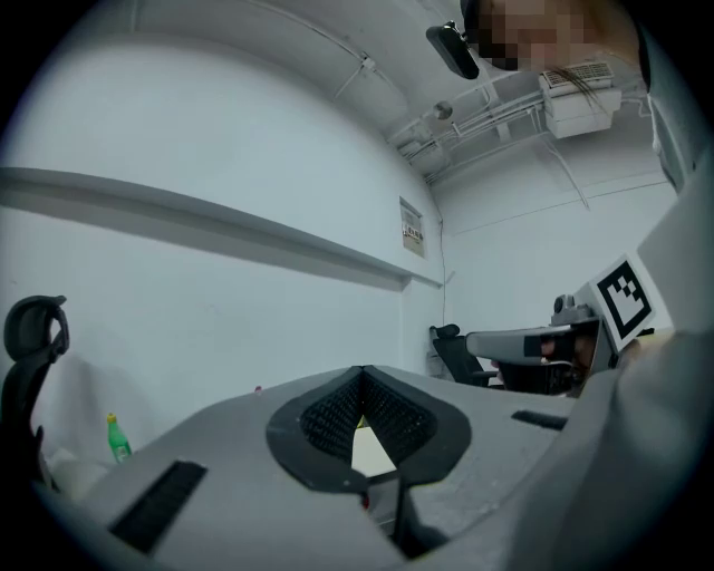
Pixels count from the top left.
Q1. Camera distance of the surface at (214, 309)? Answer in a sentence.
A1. The camera is 0.60m from the surface at (214, 309).

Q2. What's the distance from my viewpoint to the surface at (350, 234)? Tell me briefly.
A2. Roughly 0.99m.

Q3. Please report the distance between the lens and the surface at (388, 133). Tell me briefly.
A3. 1.55m.

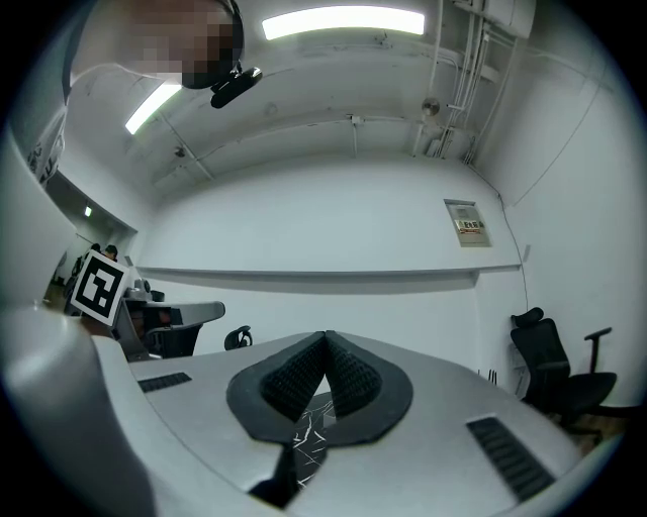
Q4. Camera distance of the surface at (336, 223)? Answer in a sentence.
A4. The camera is 1.34m from the surface at (336, 223).

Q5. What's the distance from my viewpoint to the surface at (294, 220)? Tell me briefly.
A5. Roughly 1.42m.

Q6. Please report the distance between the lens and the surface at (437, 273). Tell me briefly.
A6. 1.17m.

